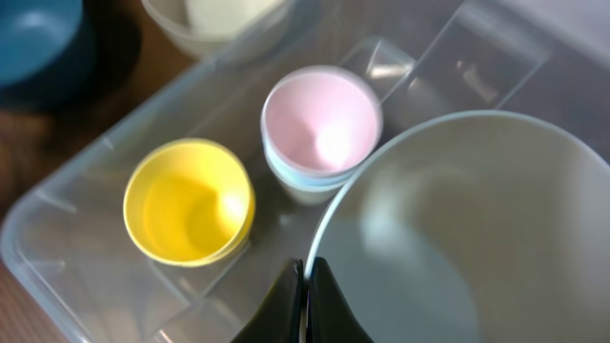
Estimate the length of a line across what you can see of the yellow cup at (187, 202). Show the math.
True size: about 7.7 cm
Opposite edges: (124, 202), (254, 202)
Size in the image = 254 - 124 = 130 px
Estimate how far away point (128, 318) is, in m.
0.26
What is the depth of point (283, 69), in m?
0.27
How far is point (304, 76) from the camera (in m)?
0.21
